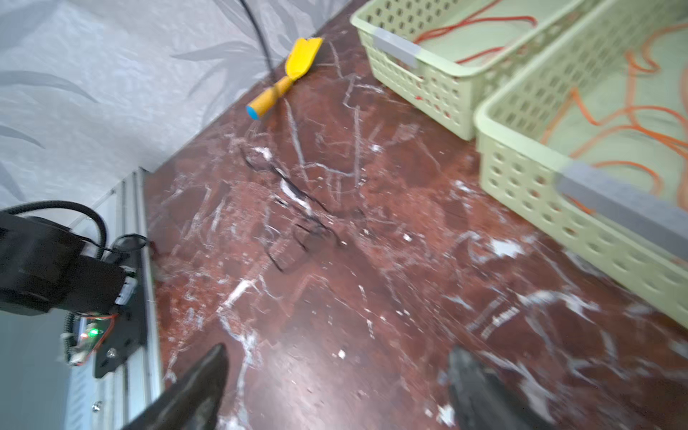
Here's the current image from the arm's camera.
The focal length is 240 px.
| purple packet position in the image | Purple packet not found. |
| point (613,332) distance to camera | 153 millimetres. |
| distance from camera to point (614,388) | 142 millimetres. |
